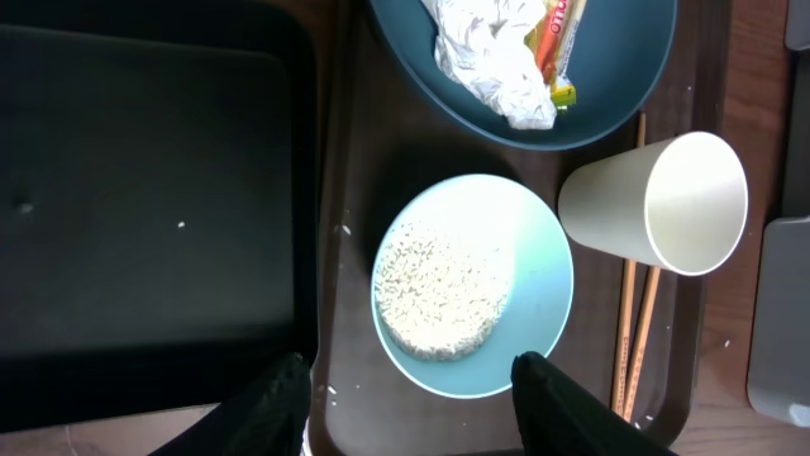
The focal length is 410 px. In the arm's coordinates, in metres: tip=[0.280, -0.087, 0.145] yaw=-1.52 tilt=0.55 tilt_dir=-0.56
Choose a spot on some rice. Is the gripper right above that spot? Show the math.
Rice: at (439, 285)
Spot straight below the gripper: (328, 294)
Error right in the image ≈ 0.070 m
Error up in the image ≈ -0.002 m
Image right, in the arm's axes = (cos(yaw), sin(yaw)) = (cos(-1.52), sin(-1.52)) = (0.051, -0.999)
Image up, in the arm's axes = (-sin(yaw), cos(yaw)) = (0.999, 0.051)
Move = error right × image right + error up × image up = 0.070 × (0.051, -0.999) + (-0.002) × (0.999, 0.051) = (0.002, -0.070) m
Goal = tip + move = (0.280, -0.087) + (0.002, -0.070) = (0.282, -0.157) m
Distance to move = √(0.002² + (-0.070)²) = 0.070 m
Lined up (within 0.02 m)? 0.070 ≥ 0.02, so no
